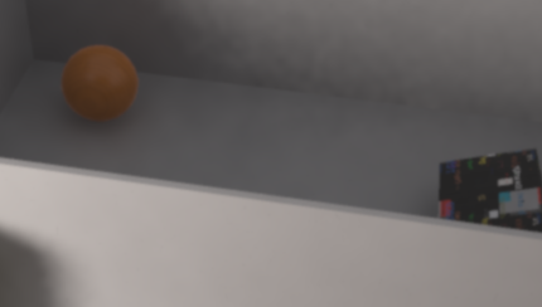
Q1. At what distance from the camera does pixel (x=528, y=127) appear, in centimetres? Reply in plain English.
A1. Roughly 90.9 cm from the viewpoint.

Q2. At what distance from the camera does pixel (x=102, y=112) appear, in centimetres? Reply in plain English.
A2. Roughly 85.5 cm from the viewpoint.

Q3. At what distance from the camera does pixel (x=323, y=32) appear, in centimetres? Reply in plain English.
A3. Roughly 88.8 cm from the viewpoint.

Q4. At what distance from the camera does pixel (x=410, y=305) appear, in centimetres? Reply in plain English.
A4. Roughly 53.0 cm from the viewpoint.

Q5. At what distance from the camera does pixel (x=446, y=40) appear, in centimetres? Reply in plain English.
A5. Roughly 87.4 cm from the viewpoint.

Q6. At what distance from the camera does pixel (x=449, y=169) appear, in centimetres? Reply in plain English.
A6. Roughly 80.0 cm from the viewpoint.

